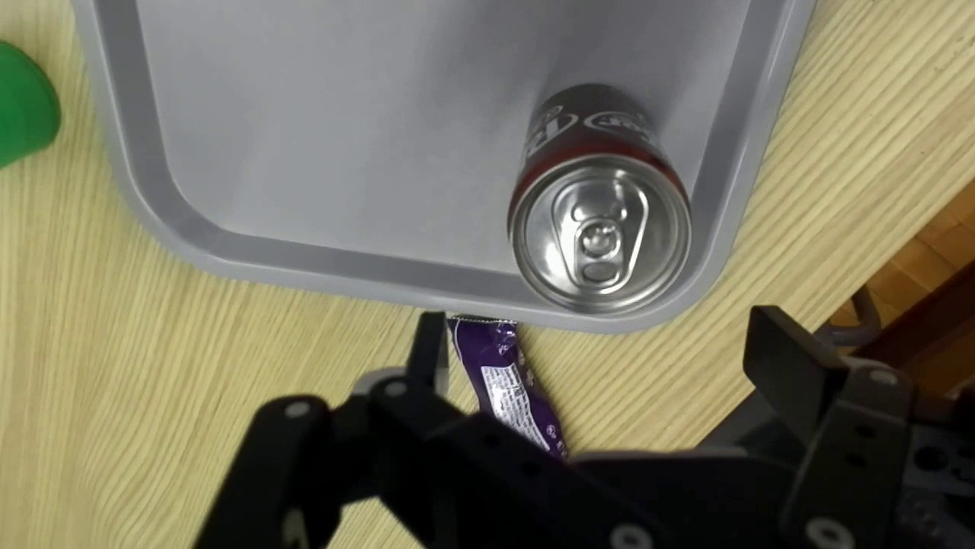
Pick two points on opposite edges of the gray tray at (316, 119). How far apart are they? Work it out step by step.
Real size: about 30.5 cm
Edges: (114, 166), (758, 166)
Size in pixels = 758 - 114 = 644 px
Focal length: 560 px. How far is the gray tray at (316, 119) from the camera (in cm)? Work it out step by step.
Distance from the camera = focal length * real size / size in pixels = 560 * 30.5 / 644 = 26.5 cm
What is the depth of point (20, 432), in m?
0.412
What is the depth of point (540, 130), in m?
0.204
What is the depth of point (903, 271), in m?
1.081
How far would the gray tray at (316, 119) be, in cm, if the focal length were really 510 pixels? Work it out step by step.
Distance from the camera = focal length * real size / size in pixels = 510 * 30.5 / 644 = 24.2 cm
